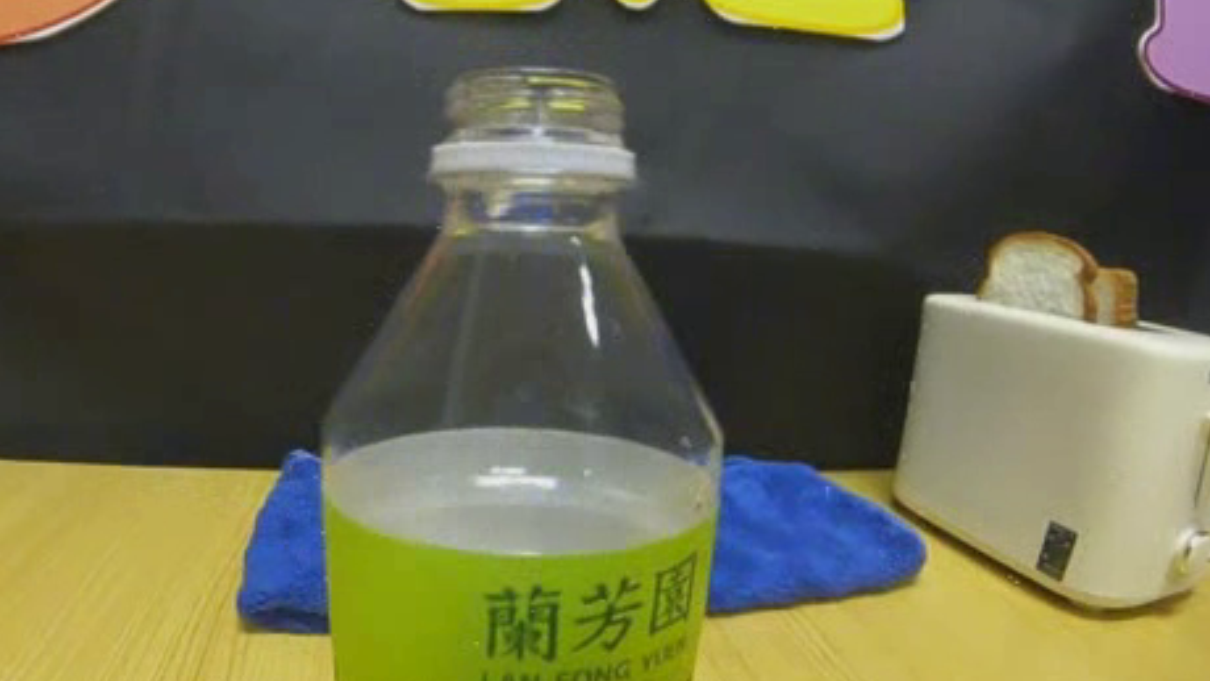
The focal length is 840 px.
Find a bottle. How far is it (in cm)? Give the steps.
Pixel: (516, 424)
Edge pixels: (327, 552), (711, 552)
Size in pixels = 711 - 327 = 384 px
True size ~ 5.0 cm
Distance from the camera = focal length * true size / size in pixels = 840 * 5.0 / 384 = 10.9 cm
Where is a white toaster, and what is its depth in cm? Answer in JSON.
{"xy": [1079, 419], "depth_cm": 32.5}
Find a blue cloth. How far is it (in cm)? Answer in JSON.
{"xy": [808, 542], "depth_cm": 37.7}
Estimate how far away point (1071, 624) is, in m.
0.312
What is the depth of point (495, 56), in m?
0.443
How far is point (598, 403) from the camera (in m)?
0.102
